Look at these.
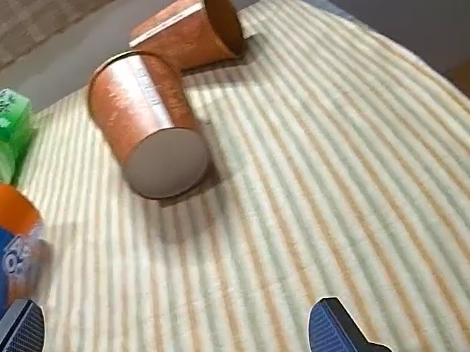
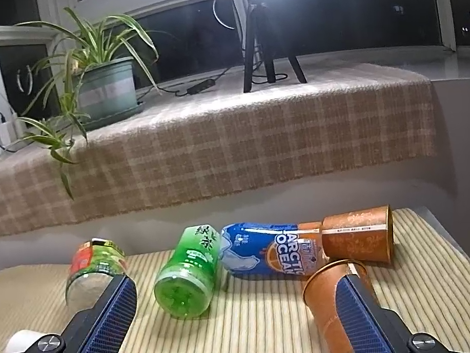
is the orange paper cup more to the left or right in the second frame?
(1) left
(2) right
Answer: 2
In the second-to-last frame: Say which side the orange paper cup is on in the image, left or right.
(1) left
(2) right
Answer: 1
